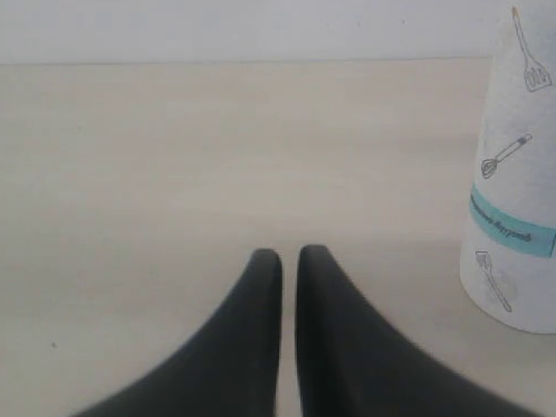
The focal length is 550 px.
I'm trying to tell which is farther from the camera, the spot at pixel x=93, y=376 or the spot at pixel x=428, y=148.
the spot at pixel x=428, y=148
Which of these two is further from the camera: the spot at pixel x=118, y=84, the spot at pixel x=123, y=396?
the spot at pixel x=118, y=84
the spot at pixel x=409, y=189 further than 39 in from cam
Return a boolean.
false
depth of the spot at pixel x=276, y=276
4.0 in
